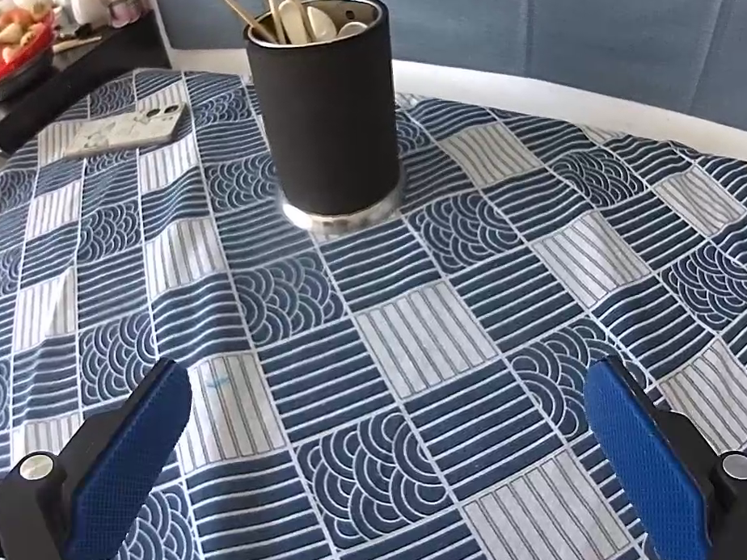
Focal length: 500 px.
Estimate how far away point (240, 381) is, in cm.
31.3
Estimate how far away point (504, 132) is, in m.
0.48
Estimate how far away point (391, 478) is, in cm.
26.1
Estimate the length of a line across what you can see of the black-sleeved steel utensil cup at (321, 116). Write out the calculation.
True size ~ 9.9 cm
Edge pixels: (264, 127), (393, 104)
Size in the image = sqrt((393 - 264)**2 + (127 - 104)**2) = 131 px
